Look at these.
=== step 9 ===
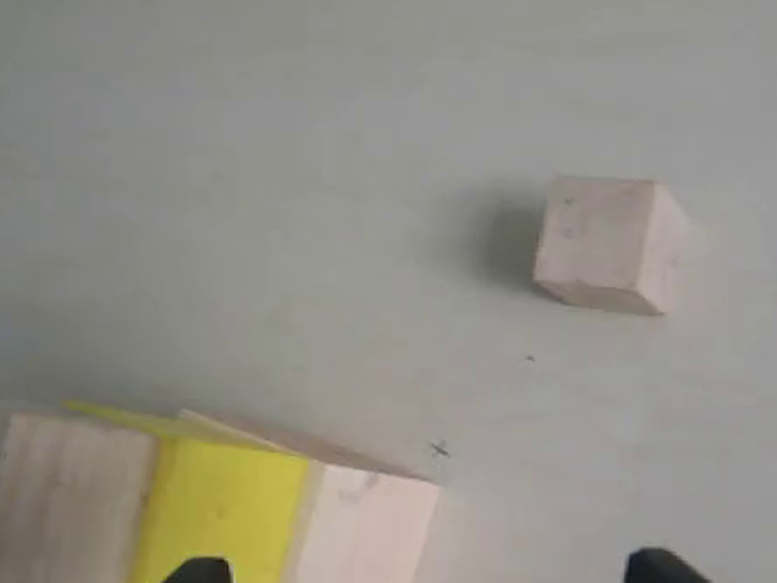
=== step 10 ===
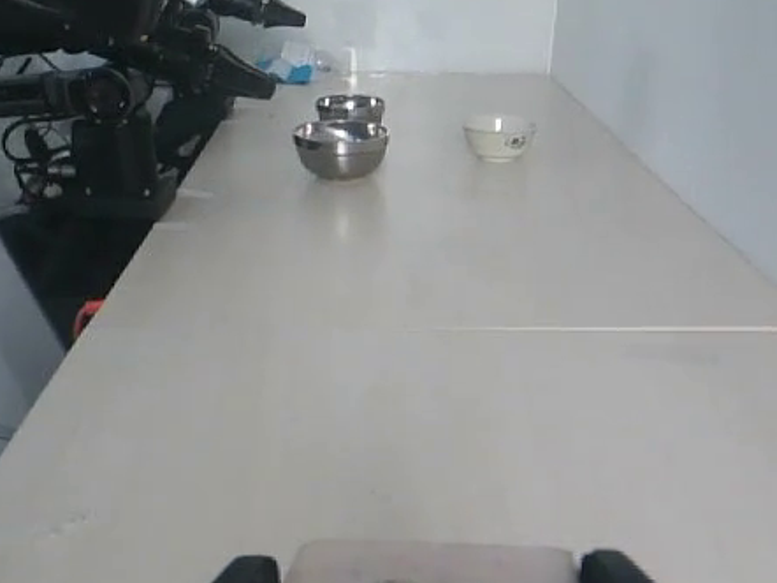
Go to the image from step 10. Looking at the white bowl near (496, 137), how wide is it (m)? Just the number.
0.094
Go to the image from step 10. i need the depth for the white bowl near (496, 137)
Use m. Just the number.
1.310
